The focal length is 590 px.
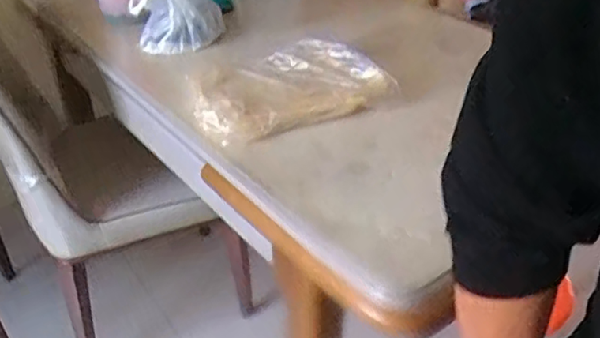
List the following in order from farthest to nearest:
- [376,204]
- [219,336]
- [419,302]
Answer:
[219,336], [376,204], [419,302]

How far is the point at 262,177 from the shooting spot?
0.80 m

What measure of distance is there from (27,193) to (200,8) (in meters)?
0.49

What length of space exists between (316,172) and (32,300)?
1324 mm

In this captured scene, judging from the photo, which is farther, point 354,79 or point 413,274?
point 354,79

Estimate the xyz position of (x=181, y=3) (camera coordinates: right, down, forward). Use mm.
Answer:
(-224, -312, 1119)

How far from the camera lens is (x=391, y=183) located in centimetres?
79.8

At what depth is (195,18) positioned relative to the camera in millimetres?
1152

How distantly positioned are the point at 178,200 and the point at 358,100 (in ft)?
1.69

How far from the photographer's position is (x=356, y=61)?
1.00 metres

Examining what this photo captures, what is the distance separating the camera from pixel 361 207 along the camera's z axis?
746mm

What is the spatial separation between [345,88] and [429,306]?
42.4 cm

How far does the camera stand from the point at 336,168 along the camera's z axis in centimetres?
82.0

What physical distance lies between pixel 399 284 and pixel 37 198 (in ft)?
2.58

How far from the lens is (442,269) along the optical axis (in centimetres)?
65.5

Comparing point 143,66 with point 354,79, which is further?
point 143,66

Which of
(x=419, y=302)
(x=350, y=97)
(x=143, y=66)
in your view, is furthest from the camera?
(x=143, y=66)

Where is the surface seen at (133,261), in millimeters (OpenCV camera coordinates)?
(-450, 249, 1609)

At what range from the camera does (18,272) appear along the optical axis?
1.71 meters

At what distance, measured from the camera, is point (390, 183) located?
799mm

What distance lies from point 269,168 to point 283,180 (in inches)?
1.46

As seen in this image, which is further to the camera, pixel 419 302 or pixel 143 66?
pixel 143 66

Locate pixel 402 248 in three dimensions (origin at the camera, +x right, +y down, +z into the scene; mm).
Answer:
(117, 91, 680)
